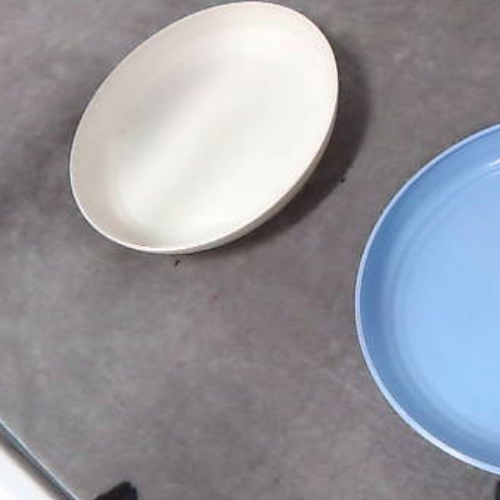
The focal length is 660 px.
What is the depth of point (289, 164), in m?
0.43
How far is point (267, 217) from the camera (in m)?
0.41
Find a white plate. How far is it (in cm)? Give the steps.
Pixel: (207, 127)
Endpoints: (102, 233), (312, 23)
Size in pixels = sqrt((312 - 102)^2 + (233 - 23)^2) = 297 px
True size: about 19.9 cm
Depth = focal length * true size / size in pixels = 660 * 19.9 / 297 = 44.2 cm
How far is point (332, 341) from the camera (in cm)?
38.0
